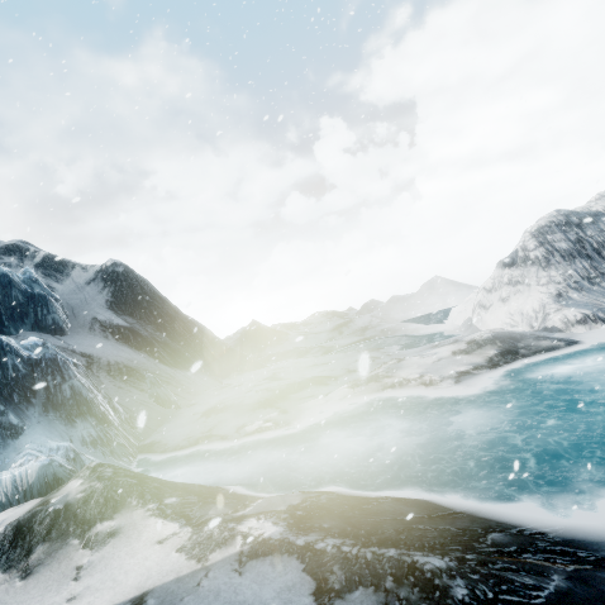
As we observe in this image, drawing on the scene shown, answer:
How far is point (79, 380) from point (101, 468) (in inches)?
309

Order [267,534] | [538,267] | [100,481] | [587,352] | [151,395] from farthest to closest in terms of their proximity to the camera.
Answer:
[538,267]
[151,395]
[587,352]
[100,481]
[267,534]

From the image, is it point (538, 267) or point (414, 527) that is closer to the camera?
point (414, 527)

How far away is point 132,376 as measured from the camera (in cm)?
1986

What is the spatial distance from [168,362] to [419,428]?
1699 centimetres

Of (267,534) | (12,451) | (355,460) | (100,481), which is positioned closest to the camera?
(267,534)

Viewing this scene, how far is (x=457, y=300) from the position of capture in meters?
46.3

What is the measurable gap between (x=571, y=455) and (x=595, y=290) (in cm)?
1440

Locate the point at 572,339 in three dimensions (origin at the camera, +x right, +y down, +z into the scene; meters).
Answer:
(9.33, 1.41, 14.76)

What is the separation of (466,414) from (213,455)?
291 inches

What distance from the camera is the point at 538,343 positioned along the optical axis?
14.8m

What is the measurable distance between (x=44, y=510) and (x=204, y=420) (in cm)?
834

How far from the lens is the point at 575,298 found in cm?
1838

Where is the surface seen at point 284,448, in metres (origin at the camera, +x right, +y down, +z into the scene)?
(-0.55, 4.25, 11.28)

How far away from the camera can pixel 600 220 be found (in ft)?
74.4

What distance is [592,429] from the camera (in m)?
8.17

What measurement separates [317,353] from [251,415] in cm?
1625

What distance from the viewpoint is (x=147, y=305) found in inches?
1065

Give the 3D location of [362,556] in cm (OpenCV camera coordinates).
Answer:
(60, 255, 388)

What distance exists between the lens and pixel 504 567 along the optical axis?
361 cm

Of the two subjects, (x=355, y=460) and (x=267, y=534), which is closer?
(x=267, y=534)

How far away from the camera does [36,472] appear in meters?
9.50
